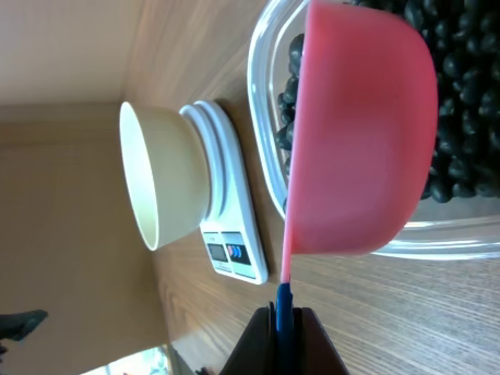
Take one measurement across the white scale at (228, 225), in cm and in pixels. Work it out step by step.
True span ~ 21.2 cm
Edges: (201, 102), (240, 279)
Span in the image = sqrt((240 - 201)**2 + (279 - 102)**2) = 181 px
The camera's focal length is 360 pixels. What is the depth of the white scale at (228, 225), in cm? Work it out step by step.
Distance from the camera = focal length * true span / span in the image = 360 * 21.2 / 181 = 42.2 cm
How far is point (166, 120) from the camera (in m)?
0.359
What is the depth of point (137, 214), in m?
0.456
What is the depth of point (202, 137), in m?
0.375
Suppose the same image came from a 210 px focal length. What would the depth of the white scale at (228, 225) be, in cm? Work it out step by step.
Distance from the camera = focal length * true span / span in the image = 210 * 21.2 / 181 = 24.6 cm
